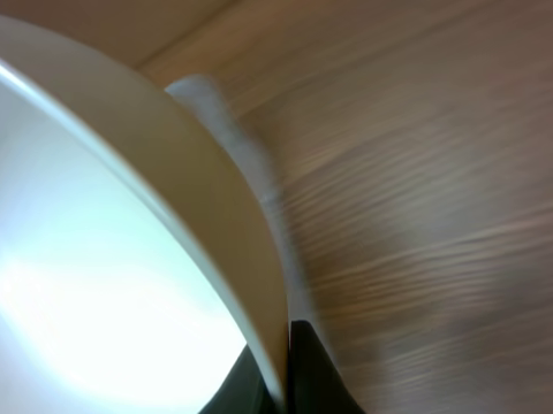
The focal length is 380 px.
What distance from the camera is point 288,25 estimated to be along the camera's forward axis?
445 millimetres

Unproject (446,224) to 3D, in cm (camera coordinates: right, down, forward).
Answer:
(15.7, 1.7, 34.3)

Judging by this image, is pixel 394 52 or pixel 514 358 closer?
pixel 514 358

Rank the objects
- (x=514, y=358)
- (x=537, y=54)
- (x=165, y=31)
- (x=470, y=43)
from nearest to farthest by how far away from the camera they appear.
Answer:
(x=514, y=358) → (x=537, y=54) → (x=470, y=43) → (x=165, y=31)

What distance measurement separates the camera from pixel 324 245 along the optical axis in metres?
0.388

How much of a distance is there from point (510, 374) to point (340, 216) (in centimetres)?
19.9

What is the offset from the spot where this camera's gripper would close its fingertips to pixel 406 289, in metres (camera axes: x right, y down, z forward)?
(0.121, 0.043, 0.255)

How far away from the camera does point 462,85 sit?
0.354 m

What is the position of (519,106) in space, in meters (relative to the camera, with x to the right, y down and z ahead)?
(0.219, -0.091, 0.332)

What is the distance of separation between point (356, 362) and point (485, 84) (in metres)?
0.291

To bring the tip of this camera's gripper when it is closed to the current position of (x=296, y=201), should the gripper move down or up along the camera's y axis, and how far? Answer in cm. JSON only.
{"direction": "up", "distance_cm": 4.0}

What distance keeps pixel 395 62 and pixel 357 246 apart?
7.68 inches

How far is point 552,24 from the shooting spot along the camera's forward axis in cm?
33.0

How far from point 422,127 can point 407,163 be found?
0.128 ft

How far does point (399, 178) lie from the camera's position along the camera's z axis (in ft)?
1.202

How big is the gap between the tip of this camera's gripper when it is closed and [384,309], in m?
0.286

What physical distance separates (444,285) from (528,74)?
0.207 m

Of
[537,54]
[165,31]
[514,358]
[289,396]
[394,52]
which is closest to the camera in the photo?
[289,396]

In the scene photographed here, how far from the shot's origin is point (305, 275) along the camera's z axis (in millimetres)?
391

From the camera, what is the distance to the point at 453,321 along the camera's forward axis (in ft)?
1.080

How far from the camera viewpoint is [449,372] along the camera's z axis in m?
0.325

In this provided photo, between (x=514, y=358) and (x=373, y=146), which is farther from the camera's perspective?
(x=373, y=146)

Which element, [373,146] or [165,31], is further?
[165,31]

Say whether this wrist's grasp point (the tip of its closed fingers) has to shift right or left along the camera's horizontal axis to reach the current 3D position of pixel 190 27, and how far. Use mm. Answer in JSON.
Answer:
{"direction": "left", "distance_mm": 118}

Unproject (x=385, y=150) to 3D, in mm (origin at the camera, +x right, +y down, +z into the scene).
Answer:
(110, -58, 376)

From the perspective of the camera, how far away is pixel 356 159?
0.387m

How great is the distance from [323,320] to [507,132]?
247 millimetres
